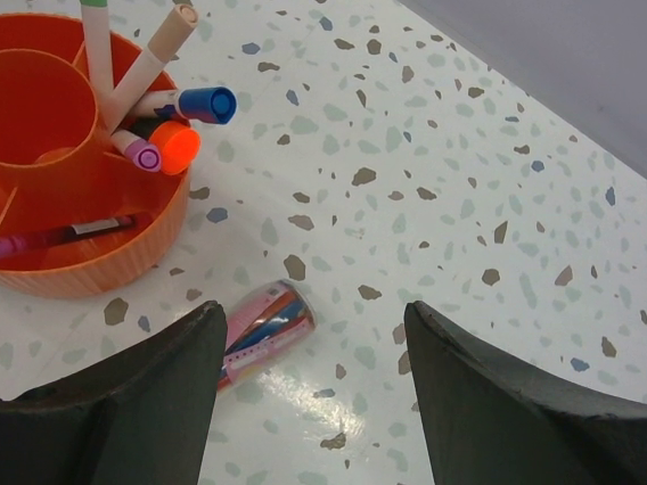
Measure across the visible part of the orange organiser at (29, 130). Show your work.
True span ≈ 15.7 cm
Edges: (66, 17), (66, 297)
Span in pixels = 297 - 17 = 280 px
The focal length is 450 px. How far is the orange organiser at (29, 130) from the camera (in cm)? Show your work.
Distance = focal length × true span / span in pixels = 450 × 15.7 / 280 = 25.2 cm
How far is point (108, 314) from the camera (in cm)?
30.0
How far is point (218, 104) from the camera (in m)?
0.206
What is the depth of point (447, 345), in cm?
10.4
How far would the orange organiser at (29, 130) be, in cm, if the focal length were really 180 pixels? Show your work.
Distance = focal length × true span / span in pixels = 180 × 15.7 / 280 = 10.1 cm
